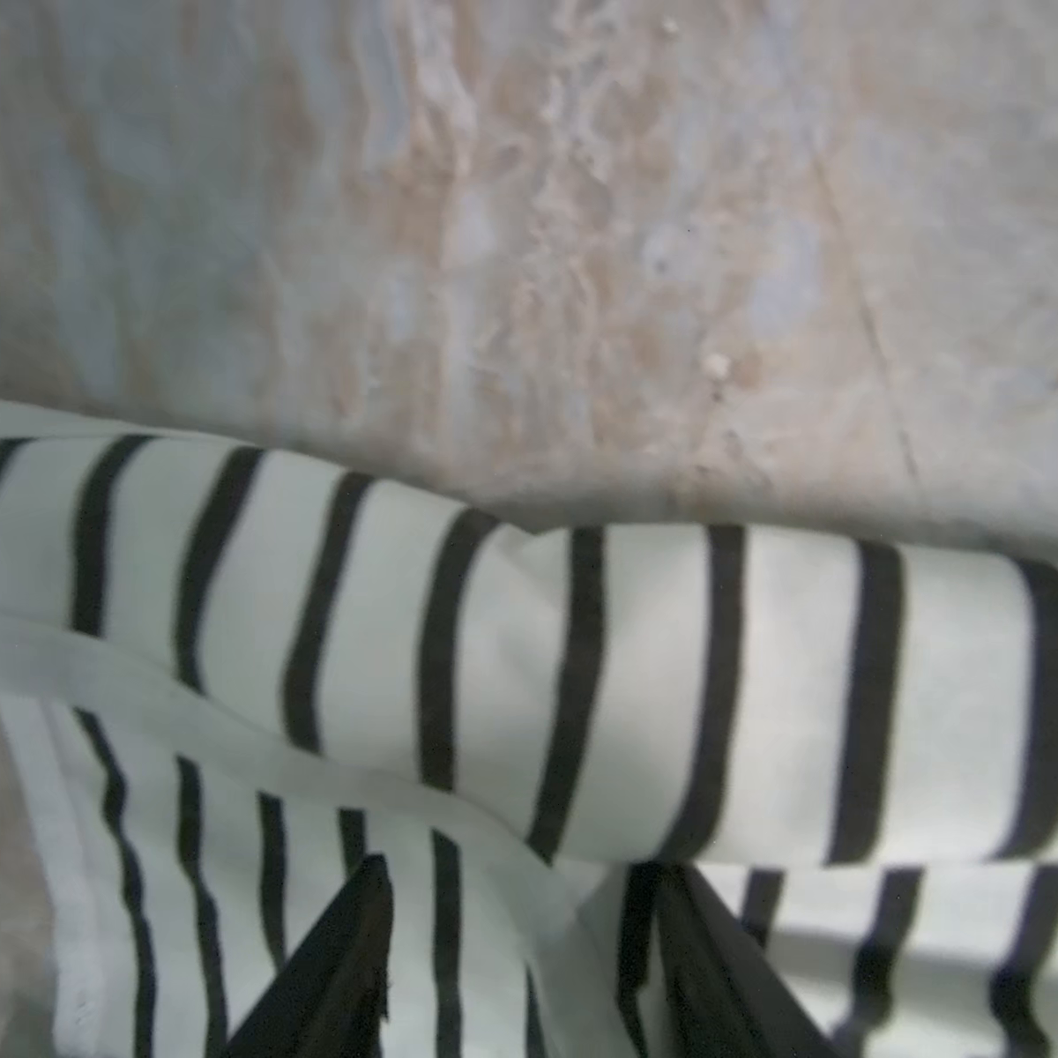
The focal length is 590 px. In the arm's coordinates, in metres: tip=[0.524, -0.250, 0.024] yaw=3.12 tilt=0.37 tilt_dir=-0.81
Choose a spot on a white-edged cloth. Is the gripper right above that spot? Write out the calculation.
White-edged cloth: at (606, 659)
Going straight down, the gripper lands at: (539, 829)
Offset right in the image ≈ 0.012 m
Offset up in the image ≈ 0.037 m
Image right, in the arm's axes = (cos(yaw), sin(yaw)) = (cos(3.12), sin(3.12)) = (-1.000, 0.022)
Image up, in the arm's axes = (-sin(yaw), cos(yaw)) = (-0.022, -1.000)
Move = offset right × image right + offset up × image up = 0.012 × (-1.000, 0.022) + 0.037 × (-0.022, -1.000) = (-0.013, -0.037) m
New position = tip + move = (0.524, -0.250) + (-0.013, -0.037) = (0.511, -0.287) m
Length of the move = √((-0.013)² + (-0.037)²) = 0.039 m
Lined up (within 0.02 m)? 0.039 ≥ 0.02, so no
